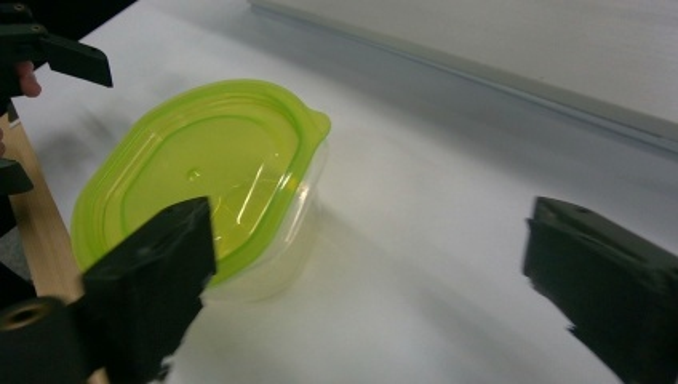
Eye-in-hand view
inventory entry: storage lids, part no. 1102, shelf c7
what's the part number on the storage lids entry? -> the part number is 1102.
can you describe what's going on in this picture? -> a clear plastic container with a bright green lid sits on a white surface, with dark gripper jaws on either side of the view. at the upper left there's another dark gripper-like part with a bit of someone's fingers showing. a pale flat panel or ledge runs across the upper right.
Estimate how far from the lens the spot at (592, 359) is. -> 4.9 in
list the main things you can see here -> lidded plastic container, white table, dark gripper parts, fingertips
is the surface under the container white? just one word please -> yes
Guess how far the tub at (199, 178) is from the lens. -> 5.8 in
